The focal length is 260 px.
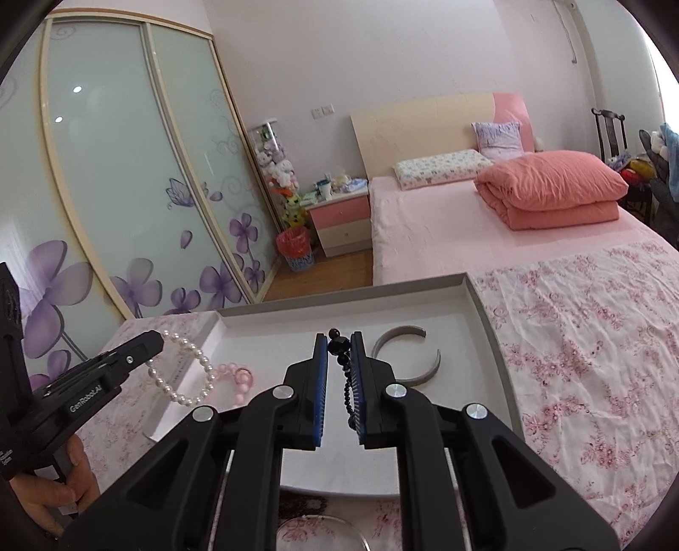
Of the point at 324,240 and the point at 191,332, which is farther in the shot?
the point at 324,240

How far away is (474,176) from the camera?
143.0 cm

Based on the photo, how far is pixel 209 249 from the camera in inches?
55.78

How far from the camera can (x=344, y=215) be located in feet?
6.146

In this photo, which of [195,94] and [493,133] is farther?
[493,133]

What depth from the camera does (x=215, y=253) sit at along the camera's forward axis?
147.3 cm

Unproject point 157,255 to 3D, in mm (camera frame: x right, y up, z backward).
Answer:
(-870, 93, -1032)

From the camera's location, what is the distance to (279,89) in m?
1.692

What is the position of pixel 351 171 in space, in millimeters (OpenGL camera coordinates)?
(102, 853, -2027)

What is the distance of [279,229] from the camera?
7.654 feet

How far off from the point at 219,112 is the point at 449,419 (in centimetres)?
221.5

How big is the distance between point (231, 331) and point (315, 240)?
1.829m

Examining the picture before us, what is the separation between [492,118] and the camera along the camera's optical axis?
1.530 m

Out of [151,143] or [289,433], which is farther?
[151,143]

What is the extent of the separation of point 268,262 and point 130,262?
1.247 m

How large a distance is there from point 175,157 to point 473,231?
1.588 m

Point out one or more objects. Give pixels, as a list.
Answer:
- silver cuff bangle [410,352]
- dark bead bracelet [345,373]
- pink bead bracelet [238,377]

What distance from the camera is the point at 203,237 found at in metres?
1.382
